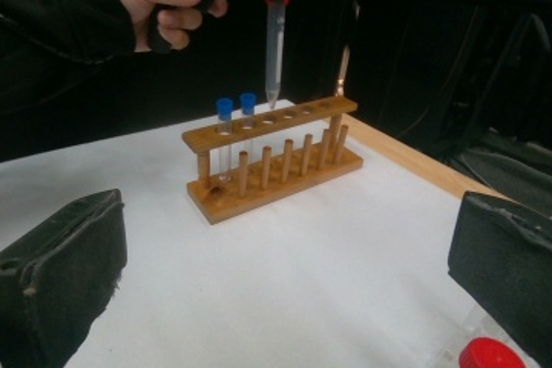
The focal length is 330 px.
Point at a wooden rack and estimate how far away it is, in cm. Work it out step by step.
Location: (267, 180)
Opposite edges: (198, 177), (343, 143)
Apparent size = √((343 - 198)² + (177 - 143)²) = 149 px
Actual size ≈ 19.3 cm
Depth = focal length × actual size / apparent size = 330 × 19.3 / 149 = 42.7 cm
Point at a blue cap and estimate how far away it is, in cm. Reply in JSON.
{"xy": [247, 97], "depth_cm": 35.9}
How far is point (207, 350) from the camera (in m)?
0.26
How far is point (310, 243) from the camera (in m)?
0.35
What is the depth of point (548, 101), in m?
1.69
